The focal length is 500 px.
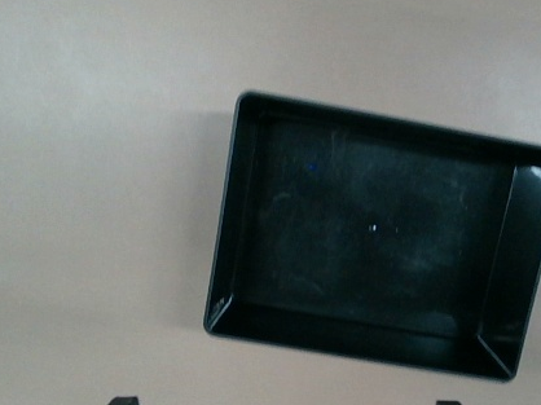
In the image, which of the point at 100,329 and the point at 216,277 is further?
the point at 100,329

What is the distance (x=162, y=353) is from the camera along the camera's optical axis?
2.005 feet

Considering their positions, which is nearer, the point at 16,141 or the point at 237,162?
the point at 237,162

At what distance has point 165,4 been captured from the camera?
1.881 feet

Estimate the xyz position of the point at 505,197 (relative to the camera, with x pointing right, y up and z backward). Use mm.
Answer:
(272, 6, -557)

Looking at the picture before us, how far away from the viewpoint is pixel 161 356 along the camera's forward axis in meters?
0.611

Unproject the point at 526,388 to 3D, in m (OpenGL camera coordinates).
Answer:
(0.315, -0.230, -0.575)

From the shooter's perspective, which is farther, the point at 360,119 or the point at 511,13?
the point at 511,13

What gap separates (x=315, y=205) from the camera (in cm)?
57.7

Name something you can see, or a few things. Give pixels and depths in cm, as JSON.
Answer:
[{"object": "box", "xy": [527, 267], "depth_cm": 48.9}]

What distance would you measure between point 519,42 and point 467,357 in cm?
35.6

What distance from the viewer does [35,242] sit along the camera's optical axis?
0.610 meters

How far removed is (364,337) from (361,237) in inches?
4.49

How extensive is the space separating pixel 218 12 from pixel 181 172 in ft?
0.594

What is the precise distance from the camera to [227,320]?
1.748 feet

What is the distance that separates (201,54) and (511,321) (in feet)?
1.458

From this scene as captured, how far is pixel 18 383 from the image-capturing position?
0.629 m

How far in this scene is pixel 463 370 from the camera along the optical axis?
0.482 m
